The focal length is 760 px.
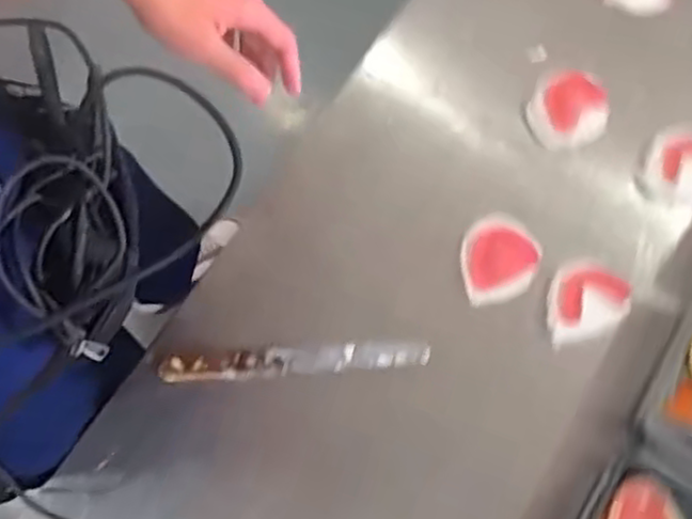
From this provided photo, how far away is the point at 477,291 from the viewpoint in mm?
713

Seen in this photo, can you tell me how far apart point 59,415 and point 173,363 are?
0.336 feet

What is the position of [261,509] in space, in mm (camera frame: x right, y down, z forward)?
(-80, 237, 727)

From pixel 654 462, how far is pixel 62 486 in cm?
52.1

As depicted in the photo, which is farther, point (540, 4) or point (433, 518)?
point (540, 4)

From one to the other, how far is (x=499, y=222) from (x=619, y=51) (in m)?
0.335

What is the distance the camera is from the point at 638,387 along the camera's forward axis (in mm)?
707

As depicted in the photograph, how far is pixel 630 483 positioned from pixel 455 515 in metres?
0.160

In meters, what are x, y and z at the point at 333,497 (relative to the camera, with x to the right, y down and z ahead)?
(-0.012, 0.228, 0.736)

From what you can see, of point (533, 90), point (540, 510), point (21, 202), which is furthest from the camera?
point (533, 90)

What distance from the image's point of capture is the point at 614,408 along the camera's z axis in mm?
710

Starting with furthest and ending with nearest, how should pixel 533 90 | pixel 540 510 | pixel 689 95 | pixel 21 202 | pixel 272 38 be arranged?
pixel 689 95, pixel 533 90, pixel 540 510, pixel 272 38, pixel 21 202

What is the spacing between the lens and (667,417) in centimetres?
68.7

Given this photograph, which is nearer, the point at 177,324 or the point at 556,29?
the point at 177,324

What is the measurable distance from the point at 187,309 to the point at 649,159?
0.481 metres

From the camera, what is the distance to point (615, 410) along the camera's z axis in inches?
27.91

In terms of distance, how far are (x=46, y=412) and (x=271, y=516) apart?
0.745ft

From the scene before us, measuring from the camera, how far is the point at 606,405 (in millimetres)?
718

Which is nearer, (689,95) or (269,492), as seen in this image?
(269,492)

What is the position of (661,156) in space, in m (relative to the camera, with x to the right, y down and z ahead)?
(0.305, -0.100, 0.725)

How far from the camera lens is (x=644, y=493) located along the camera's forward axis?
25.34 inches

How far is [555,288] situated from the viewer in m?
0.708

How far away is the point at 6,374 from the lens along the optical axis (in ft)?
1.708
